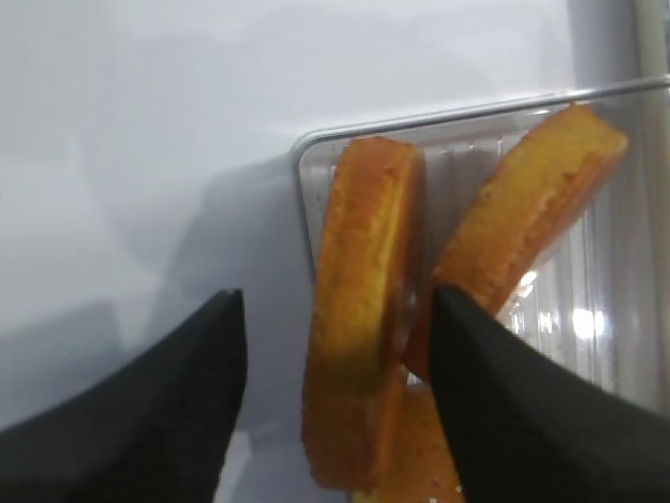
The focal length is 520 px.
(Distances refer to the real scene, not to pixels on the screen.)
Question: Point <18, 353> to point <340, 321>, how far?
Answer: 15.0 centimetres

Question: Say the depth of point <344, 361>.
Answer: 11.8 centimetres

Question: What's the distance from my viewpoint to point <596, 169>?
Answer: 12.9 centimetres

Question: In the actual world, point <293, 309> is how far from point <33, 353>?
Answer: 9.9 centimetres

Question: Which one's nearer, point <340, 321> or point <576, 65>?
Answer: point <340, 321>

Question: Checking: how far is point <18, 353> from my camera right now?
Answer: 20.3 centimetres

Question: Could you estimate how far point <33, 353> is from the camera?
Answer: 20.4 centimetres

